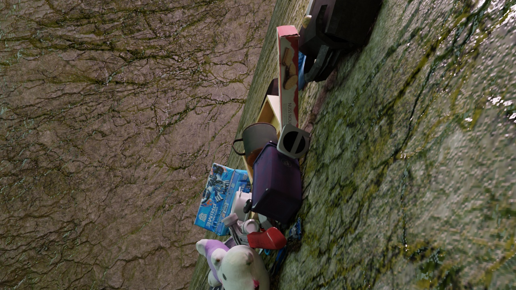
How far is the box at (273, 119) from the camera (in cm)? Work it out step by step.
Edges: (278, 96), (249, 217)
True span parallel to the image plane ≈ 34.3 cm
Span in pixels = √((278 - 249)² + (217 - 96)²) = 124 px
Focal length ≈ 370 px
Depth = focal length × true span / span in pixels = 370 × 34.3 / 124 = 102.3 cm
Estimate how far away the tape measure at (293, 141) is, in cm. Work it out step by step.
Edges: (280, 136), (308, 149)
True span parallel to the image plane ≈ 6.5 cm
Span in pixels = √((308 - 280)² + (149 - 136)²) = 31 px
Depth = focal length × true span / span in pixels = 370 × 6.5 / 31 = 77.6 cm
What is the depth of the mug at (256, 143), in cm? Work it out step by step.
Edges: (238, 155), (271, 124)
True span parallel to the image plane ≈ 10.6 cm
Span in pixels = √((271 - 238)² + (155 - 124)²) = 45 px
Depth = focal length × true span / span in pixels = 370 × 10.6 / 45 = 87.2 cm
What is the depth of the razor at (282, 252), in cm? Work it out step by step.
Edges: (302, 223), (270, 272)
True span parallel to the image plane ≈ 10.8 cm
Span in pixels = √((302 - 270)² + (272 - 223)²) = 59 px
Depth = focal length × true span / span in pixels = 370 × 10.8 / 59 = 67.7 cm
